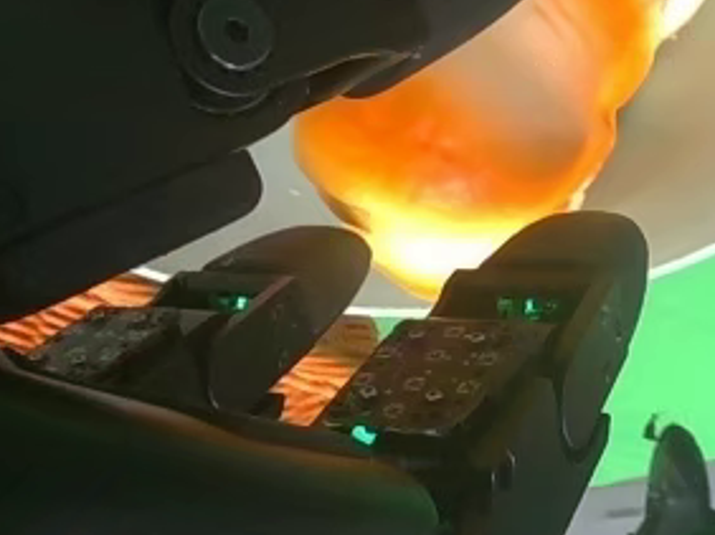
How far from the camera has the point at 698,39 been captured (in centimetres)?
24.0

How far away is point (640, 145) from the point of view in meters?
0.253

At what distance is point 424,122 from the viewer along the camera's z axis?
0.545 feet

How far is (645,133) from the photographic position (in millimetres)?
253

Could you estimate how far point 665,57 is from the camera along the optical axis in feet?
0.817

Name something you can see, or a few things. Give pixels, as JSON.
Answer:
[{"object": "bread", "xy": [490, 107]}]

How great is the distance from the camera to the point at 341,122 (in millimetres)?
170

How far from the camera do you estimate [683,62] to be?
0.244 meters
